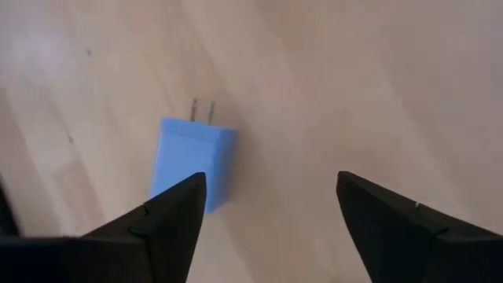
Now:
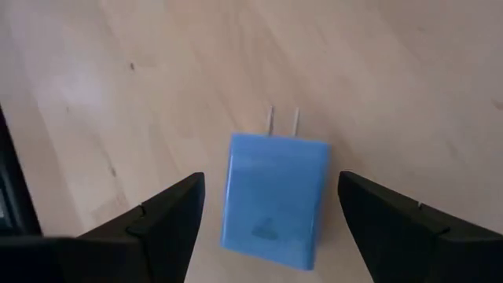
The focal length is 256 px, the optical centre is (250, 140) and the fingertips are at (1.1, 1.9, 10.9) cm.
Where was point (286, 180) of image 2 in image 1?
[197, 154]
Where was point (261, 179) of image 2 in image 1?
[181, 153]
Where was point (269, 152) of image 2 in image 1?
[190, 135]
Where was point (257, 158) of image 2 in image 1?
[180, 138]
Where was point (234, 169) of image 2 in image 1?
[163, 146]
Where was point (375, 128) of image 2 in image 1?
[267, 119]
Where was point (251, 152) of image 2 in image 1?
[176, 134]
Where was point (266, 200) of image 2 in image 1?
[184, 167]
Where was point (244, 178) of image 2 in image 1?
[169, 151]
